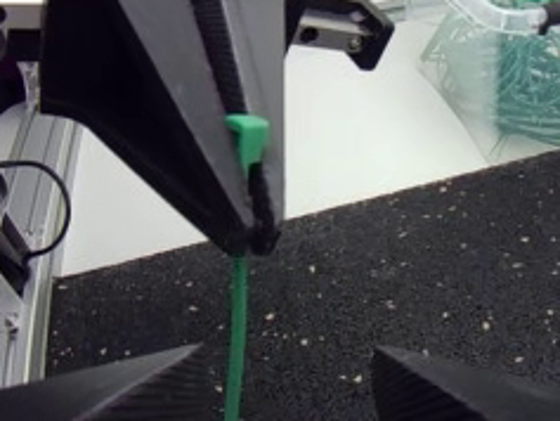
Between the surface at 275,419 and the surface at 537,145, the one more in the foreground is the surface at 275,419.
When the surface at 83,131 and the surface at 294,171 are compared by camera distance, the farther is the surface at 83,131.
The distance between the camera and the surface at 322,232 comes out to 0.45 m.
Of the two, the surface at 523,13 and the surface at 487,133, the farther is the surface at 487,133.
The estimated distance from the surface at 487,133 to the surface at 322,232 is 0.18 m.
